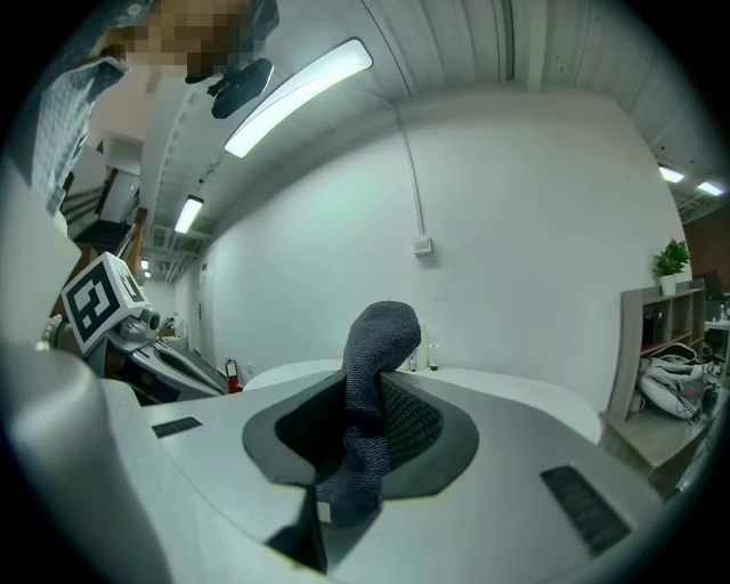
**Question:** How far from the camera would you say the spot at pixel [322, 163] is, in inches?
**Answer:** 49.4 in

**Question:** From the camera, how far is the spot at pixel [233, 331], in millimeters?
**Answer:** 1858 mm

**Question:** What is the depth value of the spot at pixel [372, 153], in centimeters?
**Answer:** 101.3 cm

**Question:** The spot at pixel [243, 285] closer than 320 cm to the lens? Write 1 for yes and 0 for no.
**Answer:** 1

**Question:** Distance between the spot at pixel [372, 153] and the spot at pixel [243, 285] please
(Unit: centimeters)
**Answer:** 185.7 cm

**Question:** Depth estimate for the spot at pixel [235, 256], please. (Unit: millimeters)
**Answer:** 1944 mm

